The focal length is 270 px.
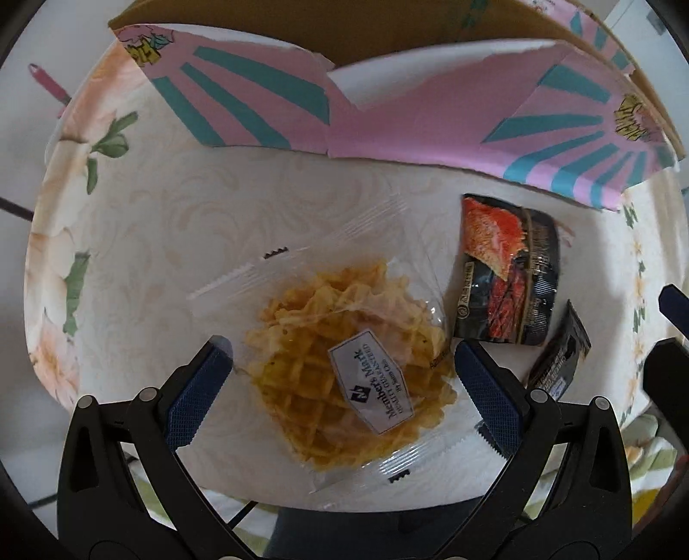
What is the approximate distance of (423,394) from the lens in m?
0.107

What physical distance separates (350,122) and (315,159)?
3.2 cm

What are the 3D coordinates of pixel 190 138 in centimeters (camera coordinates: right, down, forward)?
(-9.7, -7.8, 13.2)

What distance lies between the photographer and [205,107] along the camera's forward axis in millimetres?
92

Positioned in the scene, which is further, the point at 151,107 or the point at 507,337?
the point at 151,107

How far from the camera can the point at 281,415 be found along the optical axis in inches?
4.06

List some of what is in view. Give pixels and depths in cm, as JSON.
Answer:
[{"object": "worktop", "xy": [215, 224], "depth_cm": 12.5}]

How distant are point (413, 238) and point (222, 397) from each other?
12.6 cm

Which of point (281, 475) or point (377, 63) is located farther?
point (281, 475)

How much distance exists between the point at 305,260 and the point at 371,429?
84 millimetres

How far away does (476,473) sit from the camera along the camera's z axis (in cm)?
11.4

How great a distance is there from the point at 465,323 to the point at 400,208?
6.5 centimetres

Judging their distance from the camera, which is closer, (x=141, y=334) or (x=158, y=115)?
(x=141, y=334)

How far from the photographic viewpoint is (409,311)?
0.373 feet

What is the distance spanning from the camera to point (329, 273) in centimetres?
12.1

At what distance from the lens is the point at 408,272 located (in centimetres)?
12.3

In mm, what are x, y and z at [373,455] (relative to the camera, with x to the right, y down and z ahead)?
(14, 91, 102)

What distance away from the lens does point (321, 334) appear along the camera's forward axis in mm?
106
